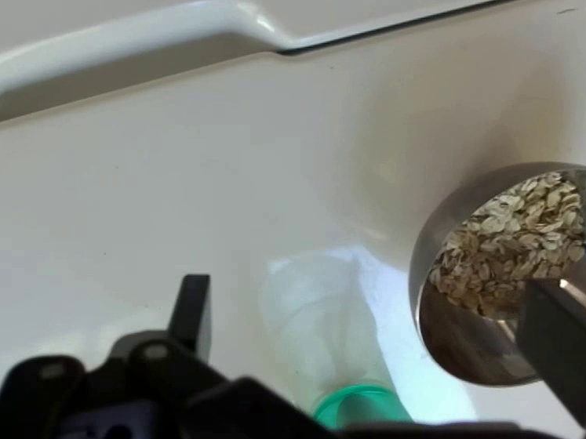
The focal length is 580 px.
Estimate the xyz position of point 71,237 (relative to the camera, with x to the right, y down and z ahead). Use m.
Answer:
(-0.113, 0.009, 0.287)

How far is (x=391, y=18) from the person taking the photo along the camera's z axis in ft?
0.916

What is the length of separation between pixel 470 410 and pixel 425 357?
0.064 meters

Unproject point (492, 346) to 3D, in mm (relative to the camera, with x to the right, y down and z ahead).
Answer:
(115, 74, 341)

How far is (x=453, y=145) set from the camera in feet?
1.027

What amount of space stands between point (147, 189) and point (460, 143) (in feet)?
0.544

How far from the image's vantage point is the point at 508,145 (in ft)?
1.050

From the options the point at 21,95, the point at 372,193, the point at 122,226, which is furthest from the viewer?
the point at 372,193

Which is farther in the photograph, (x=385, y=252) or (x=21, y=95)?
(x=385, y=252)

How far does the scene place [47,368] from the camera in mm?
102

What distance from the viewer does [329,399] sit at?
36.4 centimetres

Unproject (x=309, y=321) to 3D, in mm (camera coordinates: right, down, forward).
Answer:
(9, 60, 340)

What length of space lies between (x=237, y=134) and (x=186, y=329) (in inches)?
6.83

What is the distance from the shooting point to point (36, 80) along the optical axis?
0.259m

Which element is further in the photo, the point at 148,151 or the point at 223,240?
the point at 223,240

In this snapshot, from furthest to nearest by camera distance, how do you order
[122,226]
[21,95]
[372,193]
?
[372,193]
[122,226]
[21,95]

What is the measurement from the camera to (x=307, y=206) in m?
0.309

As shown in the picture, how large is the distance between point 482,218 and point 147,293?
184 millimetres

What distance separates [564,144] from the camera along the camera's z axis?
0.327 meters

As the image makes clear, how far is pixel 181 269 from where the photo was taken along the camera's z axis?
12.12 inches

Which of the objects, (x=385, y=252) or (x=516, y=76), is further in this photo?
(x=385, y=252)

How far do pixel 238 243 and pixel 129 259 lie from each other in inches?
2.31

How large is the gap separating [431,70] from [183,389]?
23.6cm
